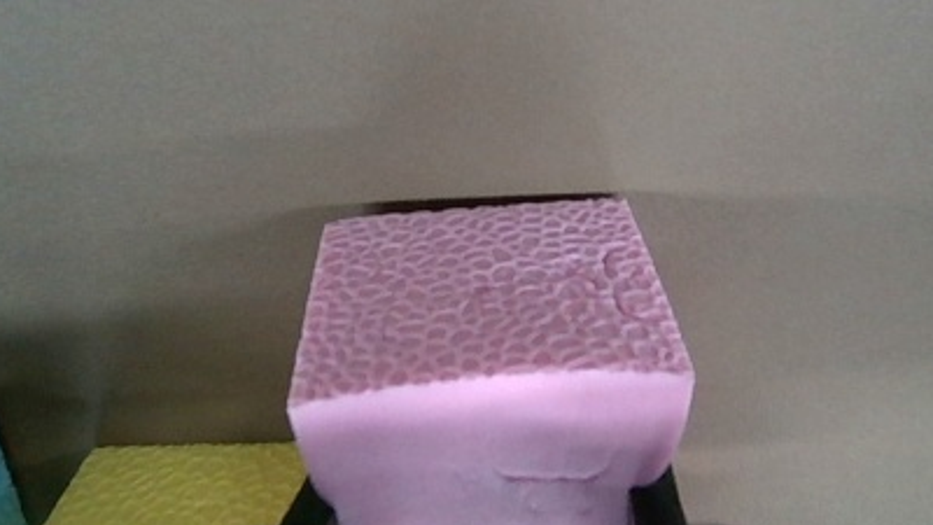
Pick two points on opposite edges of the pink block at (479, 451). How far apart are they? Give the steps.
Physical size ≈ 5.3 cm
Edge pixels: (308, 467), (680, 434)
Size in the image = sqrt((680 - 308)^2 + (467 - 434)^2) = 373 px
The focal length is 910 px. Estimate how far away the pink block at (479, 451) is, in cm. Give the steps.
Depth = focal length * physical size / size in the image = 910 * 5.3 / 373 = 12.9 cm
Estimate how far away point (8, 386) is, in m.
0.20
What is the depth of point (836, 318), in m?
0.20
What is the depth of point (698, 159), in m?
0.18
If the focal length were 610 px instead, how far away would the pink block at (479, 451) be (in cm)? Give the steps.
Depth = focal length * physical size / size in the image = 610 * 5.3 / 373 = 8.7 cm
